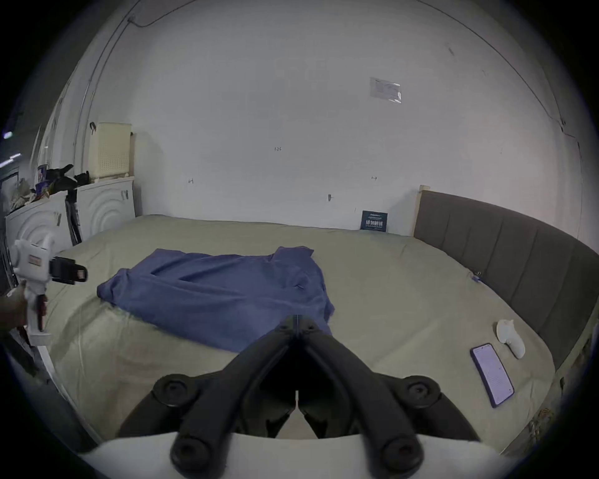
how far away is the spot at x=191, y=128 from the camera in this shot
In m, please. 0.955 m from the camera.
Less than 2 m between the lens and the spot at x=427, y=173? Reply YES or NO. YES.
Relative to the spot at x=384, y=352, how far back does the spot at x=421, y=211 sit, in m? It's 0.653 m farther away.
Checking: how far is the spot at x=257, y=87 from my camera right now, in m? Somewhere near 0.850 m.
Which of the spot at x=234, y=211 and the spot at x=264, y=138 is at the greater distance from the camera? It's the spot at x=234, y=211.
